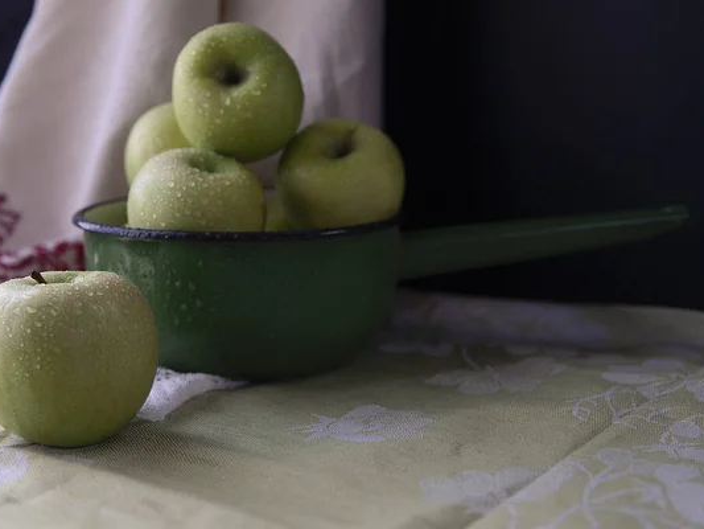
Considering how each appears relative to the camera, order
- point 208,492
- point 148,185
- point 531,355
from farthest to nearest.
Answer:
1. point 531,355
2. point 148,185
3. point 208,492

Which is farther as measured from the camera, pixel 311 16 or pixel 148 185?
pixel 311 16

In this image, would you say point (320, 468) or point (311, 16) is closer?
point (320, 468)

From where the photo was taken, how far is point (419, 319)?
2.76ft

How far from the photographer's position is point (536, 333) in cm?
80

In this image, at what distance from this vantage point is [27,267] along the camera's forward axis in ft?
2.65

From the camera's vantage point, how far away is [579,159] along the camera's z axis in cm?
86

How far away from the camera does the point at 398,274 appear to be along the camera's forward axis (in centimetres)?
76

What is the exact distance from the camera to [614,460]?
20.6 inches

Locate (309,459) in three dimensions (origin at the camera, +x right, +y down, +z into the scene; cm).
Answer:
(-3, 12, 53)

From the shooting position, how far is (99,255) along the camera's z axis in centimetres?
68

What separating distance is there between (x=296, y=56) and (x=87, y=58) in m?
0.23

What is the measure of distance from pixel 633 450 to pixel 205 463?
256 mm

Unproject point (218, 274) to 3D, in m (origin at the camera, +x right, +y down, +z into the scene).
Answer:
(-0.10, 0.01, 0.64)

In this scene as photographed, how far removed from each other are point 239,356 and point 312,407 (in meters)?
0.07

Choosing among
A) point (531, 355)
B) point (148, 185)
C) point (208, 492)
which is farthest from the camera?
point (531, 355)

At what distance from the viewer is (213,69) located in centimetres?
69

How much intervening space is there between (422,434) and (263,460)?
4.2 inches

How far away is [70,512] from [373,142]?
37 cm

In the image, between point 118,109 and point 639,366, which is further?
point 118,109

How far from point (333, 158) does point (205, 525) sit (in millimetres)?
347

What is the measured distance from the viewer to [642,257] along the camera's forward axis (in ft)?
2.85

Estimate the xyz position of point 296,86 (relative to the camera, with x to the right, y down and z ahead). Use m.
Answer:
(-0.04, -0.14, 0.70)
